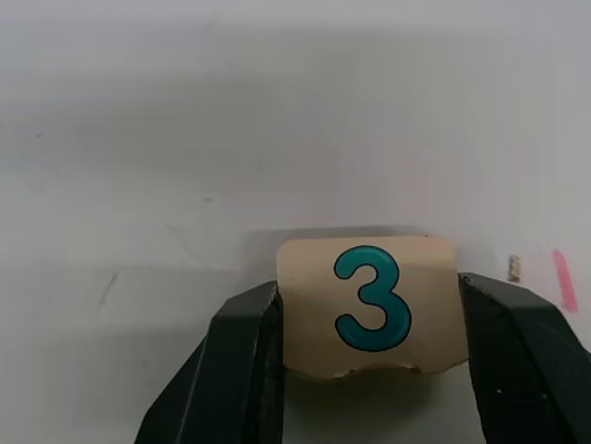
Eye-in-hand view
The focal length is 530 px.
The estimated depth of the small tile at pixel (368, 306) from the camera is 10 centimeters.
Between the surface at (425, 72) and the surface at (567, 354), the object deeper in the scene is the surface at (425, 72).
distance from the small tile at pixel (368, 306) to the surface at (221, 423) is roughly 4 centimeters
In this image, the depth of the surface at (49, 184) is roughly 12 centimeters.
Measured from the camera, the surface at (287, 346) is 9 centimeters away.
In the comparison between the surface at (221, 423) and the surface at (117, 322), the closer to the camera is the surface at (221, 423).
